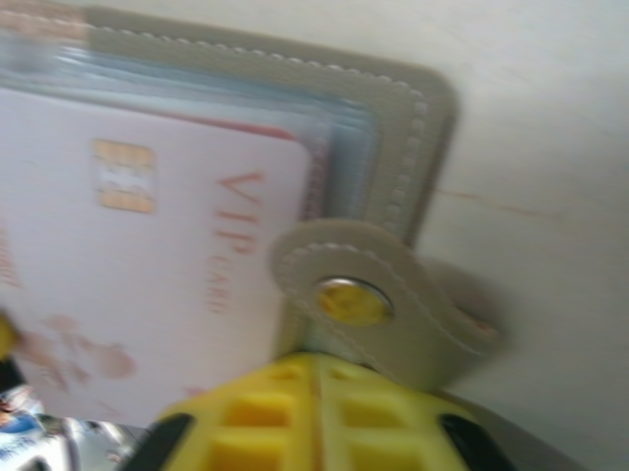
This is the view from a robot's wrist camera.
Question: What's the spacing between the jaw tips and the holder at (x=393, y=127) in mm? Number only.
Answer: 62

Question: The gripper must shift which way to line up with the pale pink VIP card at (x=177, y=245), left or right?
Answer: left

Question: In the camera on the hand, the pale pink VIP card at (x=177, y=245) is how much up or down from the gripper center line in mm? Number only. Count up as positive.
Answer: +38

